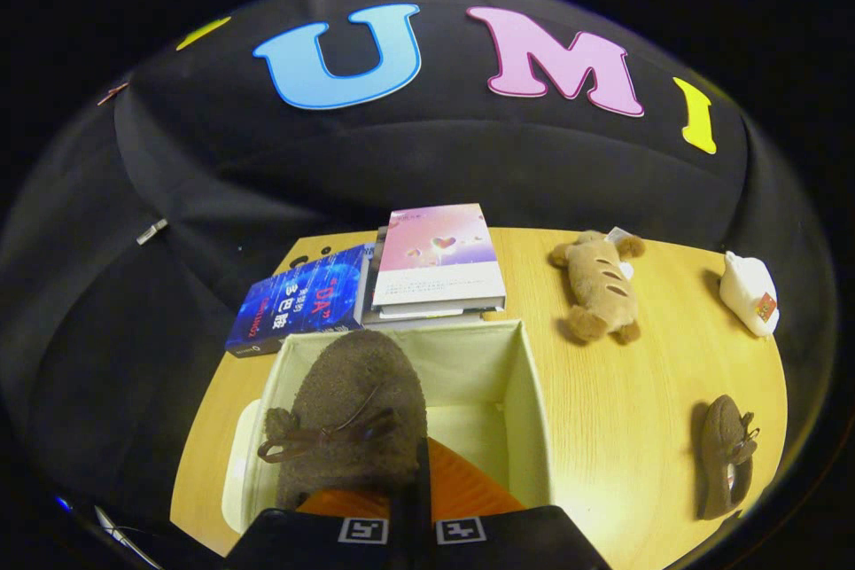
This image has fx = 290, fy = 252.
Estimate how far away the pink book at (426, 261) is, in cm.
37.8
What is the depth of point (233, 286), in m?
0.769
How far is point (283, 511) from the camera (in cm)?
6.5
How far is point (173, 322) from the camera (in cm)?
59.7
